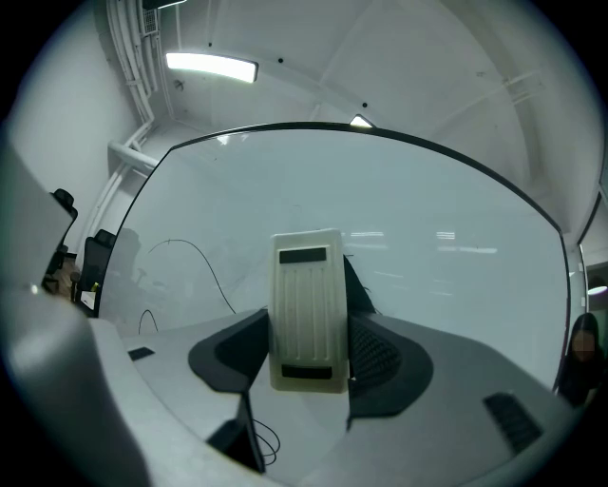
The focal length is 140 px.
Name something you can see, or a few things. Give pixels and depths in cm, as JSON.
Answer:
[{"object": "eraser", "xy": [306, 308], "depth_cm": 8.5}]

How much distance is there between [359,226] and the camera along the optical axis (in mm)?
131

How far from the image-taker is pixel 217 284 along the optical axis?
131mm

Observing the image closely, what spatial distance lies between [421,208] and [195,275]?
260 mm

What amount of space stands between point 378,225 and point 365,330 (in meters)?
0.097

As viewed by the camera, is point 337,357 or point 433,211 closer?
point 337,357

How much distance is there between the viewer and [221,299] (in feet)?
0.409

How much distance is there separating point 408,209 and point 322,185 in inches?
3.81

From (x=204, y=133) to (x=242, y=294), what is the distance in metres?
2.996

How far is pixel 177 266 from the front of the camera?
148mm

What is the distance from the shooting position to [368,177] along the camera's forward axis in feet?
0.497

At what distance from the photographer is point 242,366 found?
57 millimetres

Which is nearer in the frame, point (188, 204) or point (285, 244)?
point (285, 244)

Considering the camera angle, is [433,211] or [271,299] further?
[433,211]

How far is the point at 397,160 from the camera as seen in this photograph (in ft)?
0.514

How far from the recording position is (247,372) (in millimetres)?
59

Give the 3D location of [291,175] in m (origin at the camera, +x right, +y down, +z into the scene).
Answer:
(-0.022, -0.086, 0.170)

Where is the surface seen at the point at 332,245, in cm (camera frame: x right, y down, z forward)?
(1.6, 0.1, 9.3)
